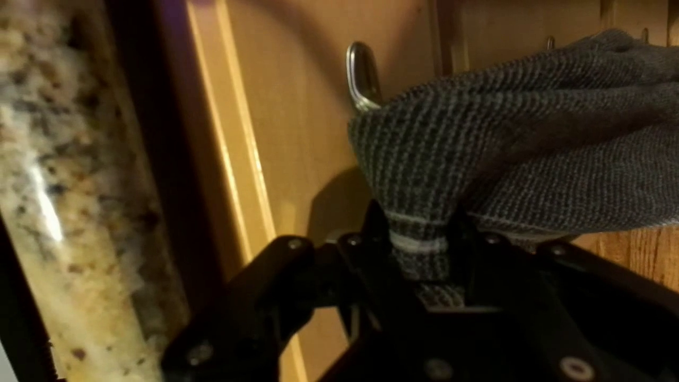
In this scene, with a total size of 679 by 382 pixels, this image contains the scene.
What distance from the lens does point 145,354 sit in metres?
0.108

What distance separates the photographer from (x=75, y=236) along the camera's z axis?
96mm

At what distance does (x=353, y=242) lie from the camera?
12.6 cm

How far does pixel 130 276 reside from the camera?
0.343ft

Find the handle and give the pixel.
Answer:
[362,75]

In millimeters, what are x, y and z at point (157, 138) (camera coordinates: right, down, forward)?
(-61, -18, 129)

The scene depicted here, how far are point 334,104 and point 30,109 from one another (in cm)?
10.2

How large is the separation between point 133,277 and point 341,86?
10.7cm

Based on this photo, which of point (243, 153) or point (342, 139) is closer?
point (243, 153)

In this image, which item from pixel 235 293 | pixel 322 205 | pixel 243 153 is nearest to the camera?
pixel 235 293

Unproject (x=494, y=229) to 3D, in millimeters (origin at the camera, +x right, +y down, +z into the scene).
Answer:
(65, 16, 165)

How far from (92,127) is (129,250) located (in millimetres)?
33

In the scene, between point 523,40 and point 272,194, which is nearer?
point 272,194

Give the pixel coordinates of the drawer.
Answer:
(303,122)

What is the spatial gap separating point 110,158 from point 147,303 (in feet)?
0.135

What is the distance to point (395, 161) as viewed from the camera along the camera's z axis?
5.58 inches

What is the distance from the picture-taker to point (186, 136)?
5.35 inches

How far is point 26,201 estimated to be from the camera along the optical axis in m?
0.093

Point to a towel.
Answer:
(504,143)

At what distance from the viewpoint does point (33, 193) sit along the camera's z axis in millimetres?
92
